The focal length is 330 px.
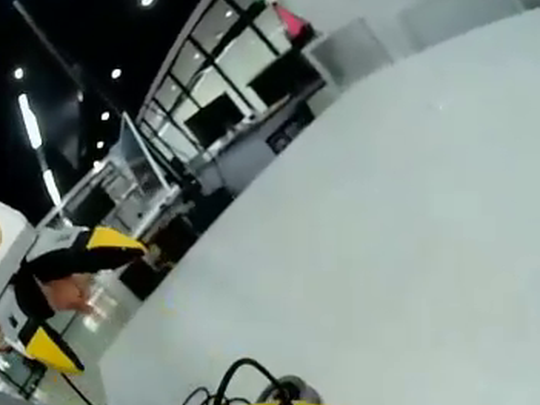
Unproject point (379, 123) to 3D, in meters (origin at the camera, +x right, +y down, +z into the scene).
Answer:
(0.188, -0.141, 0.536)

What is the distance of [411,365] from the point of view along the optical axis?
0.491ft

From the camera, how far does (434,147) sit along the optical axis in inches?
13.17

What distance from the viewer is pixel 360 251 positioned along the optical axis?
0.273 m

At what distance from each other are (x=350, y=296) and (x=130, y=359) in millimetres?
382

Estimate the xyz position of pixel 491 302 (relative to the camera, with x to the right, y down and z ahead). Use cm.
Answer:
(12.3, 5.2, 14.4)

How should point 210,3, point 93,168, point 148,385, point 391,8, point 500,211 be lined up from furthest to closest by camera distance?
point 93,168, point 210,3, point 391,8, point 148,385, point 500,211

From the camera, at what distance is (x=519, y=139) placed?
23.5cm

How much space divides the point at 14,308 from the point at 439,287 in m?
0.312

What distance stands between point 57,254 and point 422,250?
28.1 centimetres

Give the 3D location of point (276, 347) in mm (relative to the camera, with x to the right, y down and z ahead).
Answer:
(4, 115, 241)

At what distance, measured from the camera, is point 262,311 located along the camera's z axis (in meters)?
0.298

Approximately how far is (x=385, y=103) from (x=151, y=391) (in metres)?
0.644

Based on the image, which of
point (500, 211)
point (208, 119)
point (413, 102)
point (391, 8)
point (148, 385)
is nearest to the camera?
point (500, 211)

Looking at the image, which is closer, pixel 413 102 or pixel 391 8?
pixel 413 102

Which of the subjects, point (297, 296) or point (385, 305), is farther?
point (297, 296)

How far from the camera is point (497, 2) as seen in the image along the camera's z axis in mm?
733

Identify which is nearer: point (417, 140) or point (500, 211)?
point (500, 211)

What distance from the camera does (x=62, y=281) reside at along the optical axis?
24.8cm

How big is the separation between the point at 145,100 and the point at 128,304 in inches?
128.57

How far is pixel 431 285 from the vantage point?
188 mm

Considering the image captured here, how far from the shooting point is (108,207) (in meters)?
3.559

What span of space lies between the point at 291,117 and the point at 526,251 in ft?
7.487
